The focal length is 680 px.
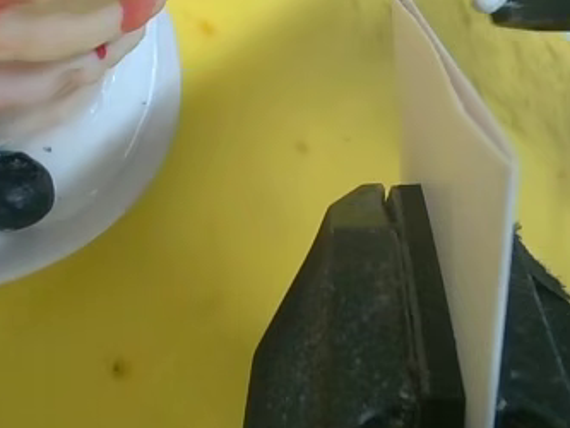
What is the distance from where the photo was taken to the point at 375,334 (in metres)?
0.056

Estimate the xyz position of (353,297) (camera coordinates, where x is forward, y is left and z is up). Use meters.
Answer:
(0.059, -0.006, -0.007)

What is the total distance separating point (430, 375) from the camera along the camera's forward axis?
2.09 inches

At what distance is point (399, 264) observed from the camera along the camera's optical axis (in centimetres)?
6.2

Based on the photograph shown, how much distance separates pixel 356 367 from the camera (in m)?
0.054

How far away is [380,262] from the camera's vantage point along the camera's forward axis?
0.204 feet

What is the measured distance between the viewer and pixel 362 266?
0.062 meters

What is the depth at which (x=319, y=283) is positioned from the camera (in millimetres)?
62

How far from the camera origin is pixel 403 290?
59 millimetres

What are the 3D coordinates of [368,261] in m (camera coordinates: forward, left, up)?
(0.063, -0.008, -0.004)

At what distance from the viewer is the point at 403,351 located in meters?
0.054

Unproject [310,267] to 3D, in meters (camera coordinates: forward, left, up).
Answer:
(0.069, -0.003, -0.005)
